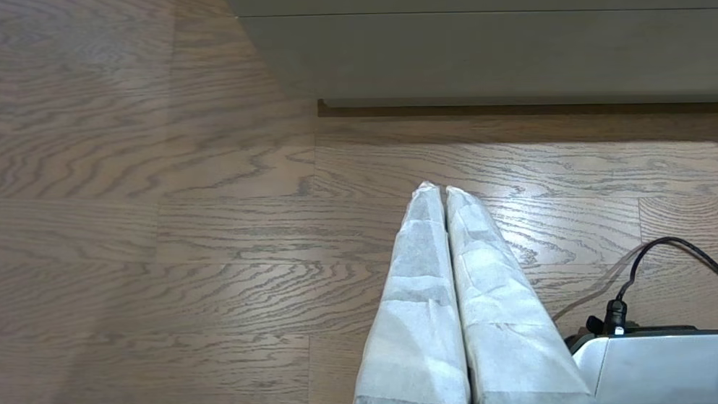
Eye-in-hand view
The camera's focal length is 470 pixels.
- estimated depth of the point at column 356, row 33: 65.1 cm
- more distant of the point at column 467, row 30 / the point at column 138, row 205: the point at column 138, row 205
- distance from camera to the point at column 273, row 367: 86.5 cm
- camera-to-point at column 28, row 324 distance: 93.2 cm
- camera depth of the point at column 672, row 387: 56.3 cm
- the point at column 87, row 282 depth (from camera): 93.6 cm
